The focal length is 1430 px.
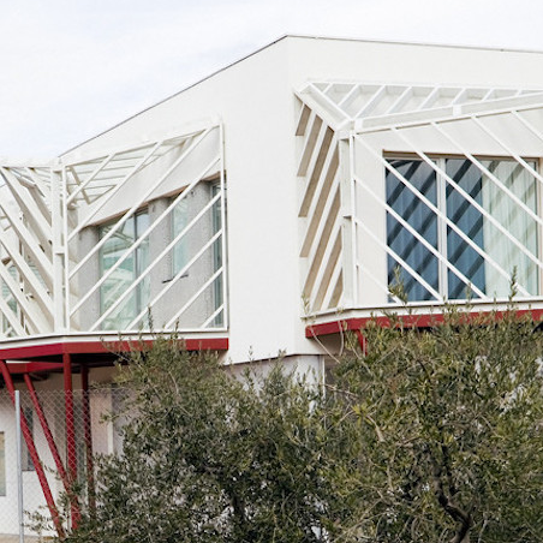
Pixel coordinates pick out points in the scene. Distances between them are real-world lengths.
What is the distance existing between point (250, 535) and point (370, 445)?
3189mm

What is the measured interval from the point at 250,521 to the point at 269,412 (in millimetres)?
808

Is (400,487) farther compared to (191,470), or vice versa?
(191,470)

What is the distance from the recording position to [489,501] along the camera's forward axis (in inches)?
271

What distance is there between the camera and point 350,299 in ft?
53.5

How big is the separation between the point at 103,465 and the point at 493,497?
15.4 feet

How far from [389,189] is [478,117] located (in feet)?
4.65

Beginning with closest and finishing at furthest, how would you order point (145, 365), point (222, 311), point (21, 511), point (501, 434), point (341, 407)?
point (501, 434)
point (341, 407)
point (145, 365)
point (21, 511)
point (222, 311)

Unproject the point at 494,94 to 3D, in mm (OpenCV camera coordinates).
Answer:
(2840, -2257, 18606)

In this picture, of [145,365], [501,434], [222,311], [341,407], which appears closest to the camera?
[501,434]

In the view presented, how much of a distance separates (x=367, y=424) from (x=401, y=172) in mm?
10833

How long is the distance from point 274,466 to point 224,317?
8.09 m

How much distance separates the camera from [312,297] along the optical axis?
55.8 feet

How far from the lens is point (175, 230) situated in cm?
1954

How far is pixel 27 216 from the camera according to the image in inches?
765

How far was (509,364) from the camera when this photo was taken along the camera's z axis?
24.5 ft

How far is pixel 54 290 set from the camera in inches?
717

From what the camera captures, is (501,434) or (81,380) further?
(81,380)

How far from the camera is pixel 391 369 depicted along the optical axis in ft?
25.6

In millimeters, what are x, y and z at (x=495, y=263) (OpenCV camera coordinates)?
(2616, -86, 16944)

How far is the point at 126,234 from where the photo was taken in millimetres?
20950

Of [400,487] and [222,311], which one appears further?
[222,311]

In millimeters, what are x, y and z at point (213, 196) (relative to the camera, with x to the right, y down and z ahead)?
(-770, -986, 18910)
